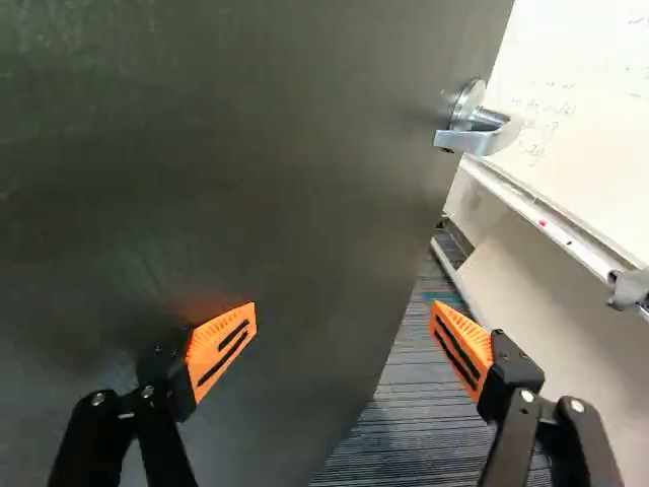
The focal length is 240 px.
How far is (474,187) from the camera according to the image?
5.211 ft

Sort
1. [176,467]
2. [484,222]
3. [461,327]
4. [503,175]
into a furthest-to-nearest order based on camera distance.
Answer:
[484,222], [503,175], [461,327], [176,467]

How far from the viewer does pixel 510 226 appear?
1.124 metres

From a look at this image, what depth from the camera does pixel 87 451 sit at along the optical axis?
0.080 meters

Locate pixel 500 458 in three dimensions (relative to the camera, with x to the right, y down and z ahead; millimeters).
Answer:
(57, 70, 80)

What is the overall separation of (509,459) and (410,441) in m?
0.978

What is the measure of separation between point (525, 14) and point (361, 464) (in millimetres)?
1758

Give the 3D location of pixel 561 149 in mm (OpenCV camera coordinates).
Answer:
(722, -334, 742)

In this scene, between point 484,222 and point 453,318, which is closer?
point 453,318

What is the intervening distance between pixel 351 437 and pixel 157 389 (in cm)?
94.7

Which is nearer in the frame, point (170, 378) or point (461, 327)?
point (170, 378)

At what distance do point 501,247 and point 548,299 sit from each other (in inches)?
13.32

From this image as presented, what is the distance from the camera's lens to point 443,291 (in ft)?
4.619

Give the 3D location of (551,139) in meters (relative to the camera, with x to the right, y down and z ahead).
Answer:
(0.718, -0.381, 0.774)

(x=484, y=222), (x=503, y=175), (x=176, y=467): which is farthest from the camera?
(x=484, y=222)

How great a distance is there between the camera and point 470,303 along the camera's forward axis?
4.063 feet

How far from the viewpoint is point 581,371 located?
75.7cm

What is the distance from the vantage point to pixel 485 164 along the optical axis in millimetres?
1089

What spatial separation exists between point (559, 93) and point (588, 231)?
0.469 meters

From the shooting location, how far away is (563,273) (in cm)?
84.6

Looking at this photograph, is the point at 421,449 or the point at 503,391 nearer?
the point at 503,391

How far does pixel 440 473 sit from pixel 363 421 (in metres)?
0.283

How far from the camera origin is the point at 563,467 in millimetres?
89
